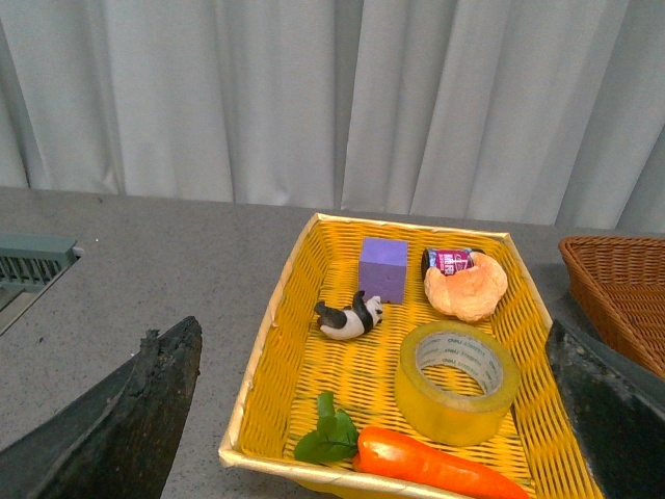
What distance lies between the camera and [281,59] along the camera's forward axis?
61.6cm

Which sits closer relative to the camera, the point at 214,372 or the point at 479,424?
the point at 479,424

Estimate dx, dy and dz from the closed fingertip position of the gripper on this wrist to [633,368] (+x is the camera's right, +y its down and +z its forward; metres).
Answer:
(0.048, 0.003, -0.023)

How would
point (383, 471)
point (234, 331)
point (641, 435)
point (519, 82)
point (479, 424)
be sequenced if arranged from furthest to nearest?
point (519, 82), point (234, 331), point (479, 424), point (383, 471), point (641, 435)

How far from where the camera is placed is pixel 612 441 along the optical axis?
7.9 centimetres

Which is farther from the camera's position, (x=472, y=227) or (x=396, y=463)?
(x=472, y=227)

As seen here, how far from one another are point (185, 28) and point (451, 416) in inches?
24.32

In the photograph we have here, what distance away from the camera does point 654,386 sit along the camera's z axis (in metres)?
0.074

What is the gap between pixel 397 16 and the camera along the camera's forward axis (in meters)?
0.565

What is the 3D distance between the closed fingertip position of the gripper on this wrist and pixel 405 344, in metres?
0.311

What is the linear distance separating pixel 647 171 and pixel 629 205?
0.215 ft

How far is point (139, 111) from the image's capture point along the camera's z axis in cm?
67.3

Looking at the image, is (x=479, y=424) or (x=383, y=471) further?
(x=479, y=424)

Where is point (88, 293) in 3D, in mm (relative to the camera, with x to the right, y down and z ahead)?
(-311, 48, 527)

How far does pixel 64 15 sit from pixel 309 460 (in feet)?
2.319

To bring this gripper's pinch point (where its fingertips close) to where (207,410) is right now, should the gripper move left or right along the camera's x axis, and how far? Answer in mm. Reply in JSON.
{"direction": "left", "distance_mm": 129}

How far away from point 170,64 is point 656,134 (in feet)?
2.518

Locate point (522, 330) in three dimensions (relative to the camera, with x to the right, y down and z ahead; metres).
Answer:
(0.204, 0.079, 0.444)

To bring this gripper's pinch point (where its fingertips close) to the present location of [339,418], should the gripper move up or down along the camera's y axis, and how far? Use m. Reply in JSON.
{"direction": "down", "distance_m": 0.111}

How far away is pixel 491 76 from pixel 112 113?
60.9 centimetres

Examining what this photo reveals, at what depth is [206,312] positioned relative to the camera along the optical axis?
50.7 centimetres

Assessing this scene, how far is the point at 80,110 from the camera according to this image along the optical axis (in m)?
0.686

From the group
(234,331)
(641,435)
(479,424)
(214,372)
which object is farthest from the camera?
(234,331)

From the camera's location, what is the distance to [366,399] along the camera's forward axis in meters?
0.404

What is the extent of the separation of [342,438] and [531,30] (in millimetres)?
595

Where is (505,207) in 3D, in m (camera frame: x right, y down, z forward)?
(0.307, -0.086, 0.732)

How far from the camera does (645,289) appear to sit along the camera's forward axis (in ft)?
1.855
